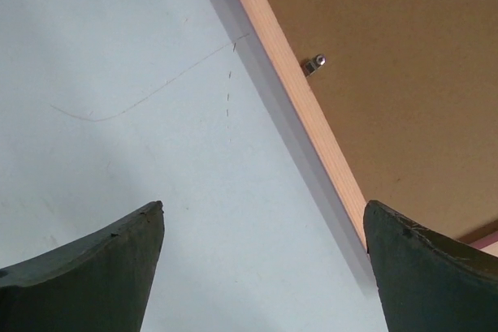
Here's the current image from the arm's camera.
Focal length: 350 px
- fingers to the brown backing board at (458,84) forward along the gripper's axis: 12.1 cm
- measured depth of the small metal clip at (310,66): 24.0 cm
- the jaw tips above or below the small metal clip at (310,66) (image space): below
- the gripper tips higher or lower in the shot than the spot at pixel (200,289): higher
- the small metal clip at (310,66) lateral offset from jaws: 3.2 cm right
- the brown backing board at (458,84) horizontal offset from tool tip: 13.8 cm right
